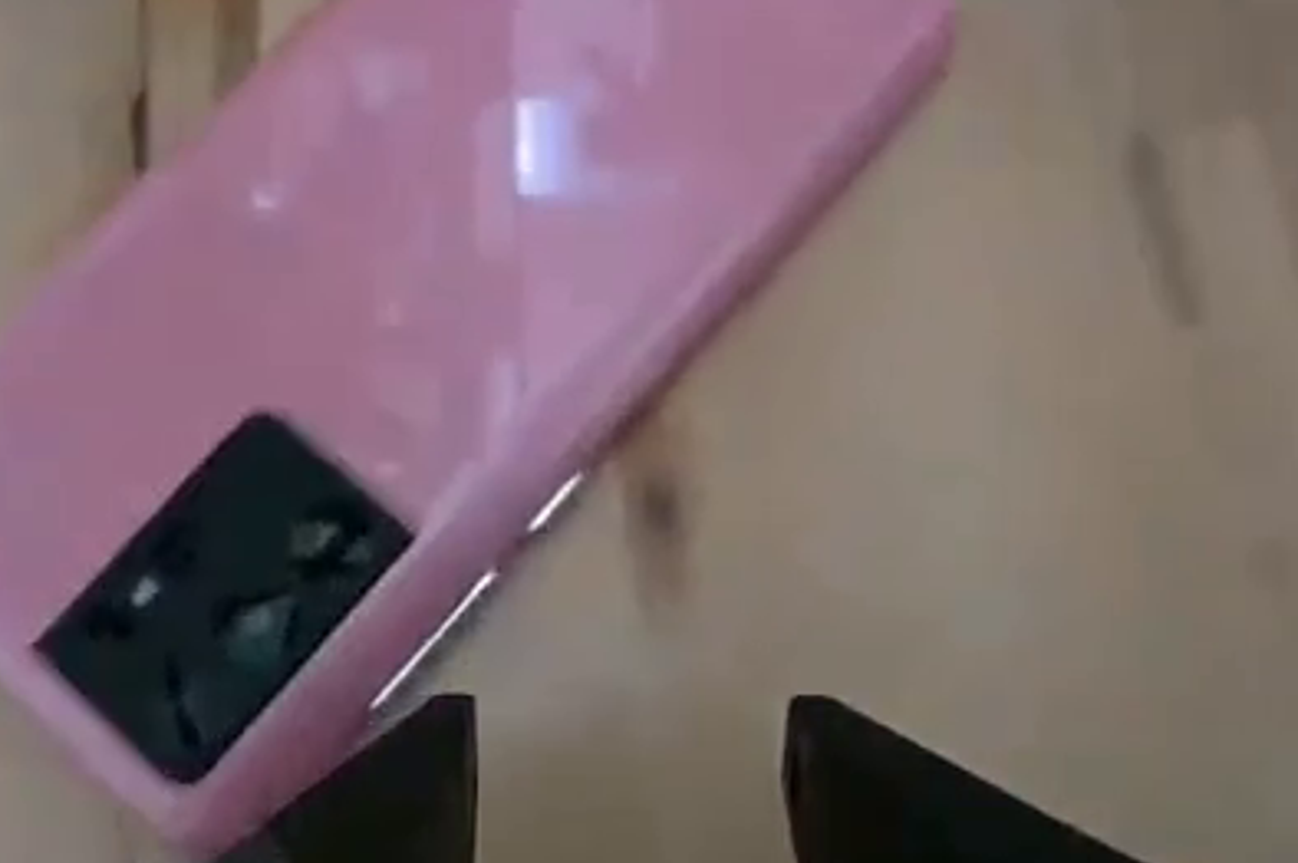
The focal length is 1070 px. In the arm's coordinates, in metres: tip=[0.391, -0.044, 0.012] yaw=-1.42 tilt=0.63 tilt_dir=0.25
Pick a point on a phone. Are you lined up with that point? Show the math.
Phone: at (420, 324)
Where the gripper would land if it went straight down: (640, 768)
Offset right in the image ≈ -0.027 m
Offset up in the image ≈ 0.057 m
Image right, in the arm's axes = (cos(yaw), sin(yaw)) = (cos(-1.42), sin(-1.42)) = (0.150, -0.989)
Image up, in the arm's axes = (-sin(yaw), cos(yaw)) = (0.989, 0.150)
Move = offset right * image right + offset up * image up = -0.027 * (0.150, -0.989) + 0.057 * (0.989, 0.150) = (0.052, 0.035) m
New position = tip + move = (0.391, -0.044) + (0.052, 0.035) = (0.443, -0.009) m
Distance to move = sqrt(0.052^2 + 0.035^2) = 0.063 m
Lined up (within 0.02 m)? 0.063 >= 0.02, so no
